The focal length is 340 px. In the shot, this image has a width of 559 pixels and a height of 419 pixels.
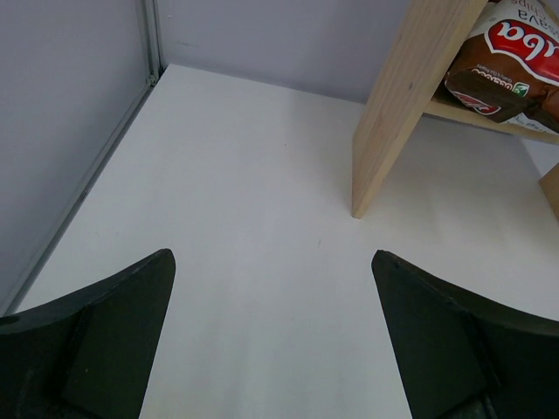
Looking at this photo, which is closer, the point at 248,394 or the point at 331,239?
the point at 248,394

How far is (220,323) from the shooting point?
395 mm

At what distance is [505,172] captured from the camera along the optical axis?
2.202ft

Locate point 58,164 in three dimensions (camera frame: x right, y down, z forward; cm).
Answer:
(-30.5, -6.6, 46.3)

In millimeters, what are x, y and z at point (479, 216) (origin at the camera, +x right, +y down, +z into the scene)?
(340, 7, 579)

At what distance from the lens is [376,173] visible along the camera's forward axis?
0.46 m

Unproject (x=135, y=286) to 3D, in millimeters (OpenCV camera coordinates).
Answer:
(-45, 23, 106)

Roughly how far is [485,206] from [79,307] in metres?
0.66

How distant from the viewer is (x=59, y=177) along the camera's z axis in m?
0.47

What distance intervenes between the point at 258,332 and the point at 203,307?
0.07 meters

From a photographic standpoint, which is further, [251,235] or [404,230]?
[404,230]

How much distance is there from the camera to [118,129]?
58.0cm

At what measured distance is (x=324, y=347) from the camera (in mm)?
398

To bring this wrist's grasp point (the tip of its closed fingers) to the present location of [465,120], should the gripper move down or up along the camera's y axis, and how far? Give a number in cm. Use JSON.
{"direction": "up", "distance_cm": 12.2}

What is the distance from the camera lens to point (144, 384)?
115 mm

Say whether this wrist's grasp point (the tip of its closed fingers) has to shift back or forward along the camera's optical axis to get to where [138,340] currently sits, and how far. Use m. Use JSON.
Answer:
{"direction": "back", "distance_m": 0.041}

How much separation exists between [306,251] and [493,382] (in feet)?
1.34

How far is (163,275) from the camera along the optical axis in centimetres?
13.2

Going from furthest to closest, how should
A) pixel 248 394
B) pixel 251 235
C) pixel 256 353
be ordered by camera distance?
1. pixel 251 235
2. pixel 256 353
3. pixel 248 394

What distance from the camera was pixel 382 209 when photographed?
55.0 cm

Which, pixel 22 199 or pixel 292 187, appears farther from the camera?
pixel 292 187

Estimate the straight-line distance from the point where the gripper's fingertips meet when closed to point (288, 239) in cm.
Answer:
33.6

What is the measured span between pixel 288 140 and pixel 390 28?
0.28 metres

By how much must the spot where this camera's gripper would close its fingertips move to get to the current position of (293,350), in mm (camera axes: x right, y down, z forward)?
(17, 139, 241)

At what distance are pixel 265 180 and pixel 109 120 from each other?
290mm

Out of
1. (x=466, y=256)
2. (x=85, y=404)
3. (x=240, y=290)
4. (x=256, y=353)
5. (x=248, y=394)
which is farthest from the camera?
(x=466, y=256)

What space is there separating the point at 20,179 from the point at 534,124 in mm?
569
